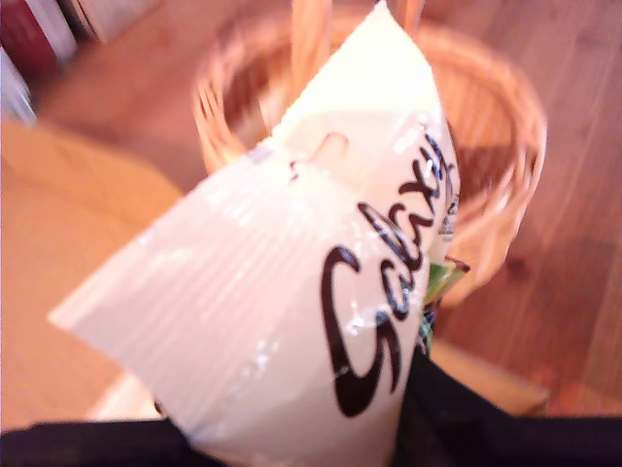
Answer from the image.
Q: Need depth of the point at x=34, y=387 from the camera. Report lengths in cm. Just the number.
A: 23.6
Q: What's the distance between the point at x=363, y=306 and the point at x=34, y=387, in cm? Just the number.
A: 23.5
Q: What's the camera depth reading for the point at x=112, y=18, in cm? Just the number.
A: 49.5
Q: How far away from the viewer does the point at x=541, y=100 sit, in cm? Just the number.
A: 44.4
Q: 5.7 cm — is the point at x=432, y=137 closer than that to the camera?
A: No.
Q: At what distance from the camera does the point at x=363, y=306 appear, in cm? Just the number.
A: 7.7
Q: What distance separates the point at x=318, y=213 from the camera, in cm? Just the number.
A: 8.0
Q: Depth reading at the point at x=249, y=421, in cm? Just the number.
A: 6.4
